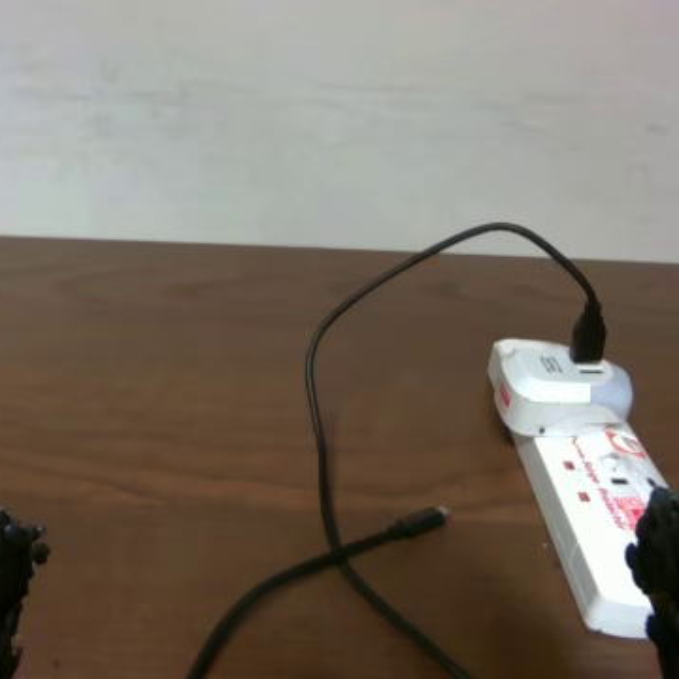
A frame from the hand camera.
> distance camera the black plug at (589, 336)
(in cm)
about 33.6 cm
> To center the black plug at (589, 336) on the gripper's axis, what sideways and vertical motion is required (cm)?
right by 15.1 cm, down by 6.8 cm
